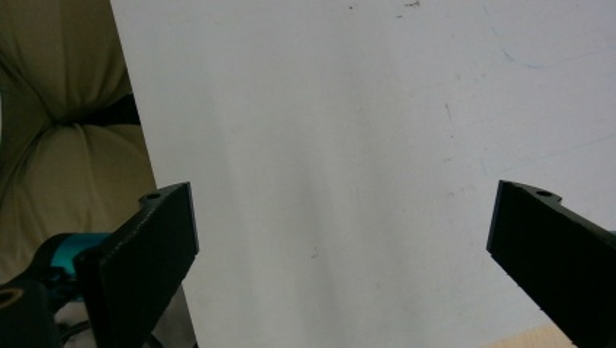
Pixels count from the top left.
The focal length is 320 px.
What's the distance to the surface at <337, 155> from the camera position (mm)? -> About 248 millimetres from the camera.
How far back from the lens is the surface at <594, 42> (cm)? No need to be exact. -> Maybe 27 centimetres.
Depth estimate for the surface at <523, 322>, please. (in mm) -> It's about 239 millimetres away.
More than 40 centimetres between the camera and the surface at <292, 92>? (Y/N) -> N.
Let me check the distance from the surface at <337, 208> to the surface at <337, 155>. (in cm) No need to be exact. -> About 4 centimetres.
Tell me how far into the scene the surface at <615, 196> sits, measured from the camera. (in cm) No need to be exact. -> Roughly 25 centimetres from the viewpoint.
